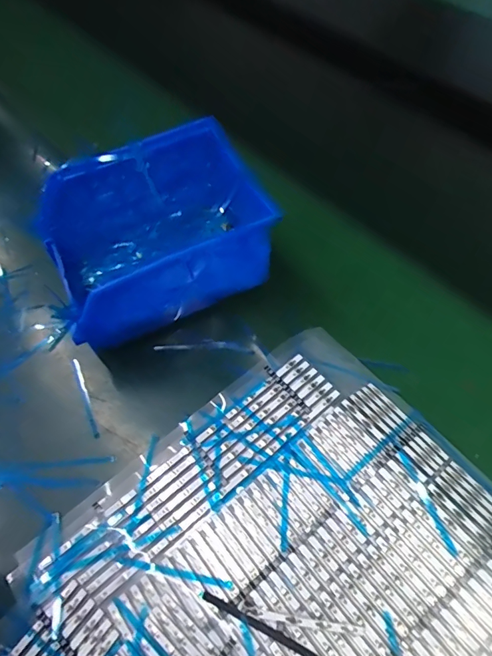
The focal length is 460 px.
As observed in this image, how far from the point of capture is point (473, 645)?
210mm

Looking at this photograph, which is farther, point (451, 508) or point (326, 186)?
point (326, 186)

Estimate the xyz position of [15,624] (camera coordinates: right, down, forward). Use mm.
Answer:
(-115, 148, 229)

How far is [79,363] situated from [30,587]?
131 mm

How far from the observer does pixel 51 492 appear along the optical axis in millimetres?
262

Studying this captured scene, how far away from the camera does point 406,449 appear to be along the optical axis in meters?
0.255

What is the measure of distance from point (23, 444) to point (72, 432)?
0.100 feet

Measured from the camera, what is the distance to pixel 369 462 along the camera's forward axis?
0.825 feet

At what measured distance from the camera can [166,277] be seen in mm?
267

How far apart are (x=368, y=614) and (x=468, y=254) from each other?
245 millimetres

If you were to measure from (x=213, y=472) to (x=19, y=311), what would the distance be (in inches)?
7.59

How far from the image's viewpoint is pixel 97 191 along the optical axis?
1.034 ft

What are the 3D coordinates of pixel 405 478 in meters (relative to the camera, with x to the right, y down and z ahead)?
(0.086, 0.081, 0.245)

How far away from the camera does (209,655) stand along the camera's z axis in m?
0.215

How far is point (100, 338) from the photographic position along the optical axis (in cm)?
28.6

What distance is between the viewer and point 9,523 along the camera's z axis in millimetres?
257

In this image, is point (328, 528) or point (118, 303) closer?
point (328, 528)

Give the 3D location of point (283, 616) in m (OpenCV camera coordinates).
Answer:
(0.018, 0.140, 0.221)

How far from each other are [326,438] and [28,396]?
19.3cm

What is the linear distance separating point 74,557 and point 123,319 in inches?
5.29

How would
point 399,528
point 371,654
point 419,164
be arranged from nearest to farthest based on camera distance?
1. point 371,654
2. point 399,528
3. point 419,164

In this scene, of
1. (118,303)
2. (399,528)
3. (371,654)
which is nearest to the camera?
(371,654)

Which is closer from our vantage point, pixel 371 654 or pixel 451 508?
pixel 371 654
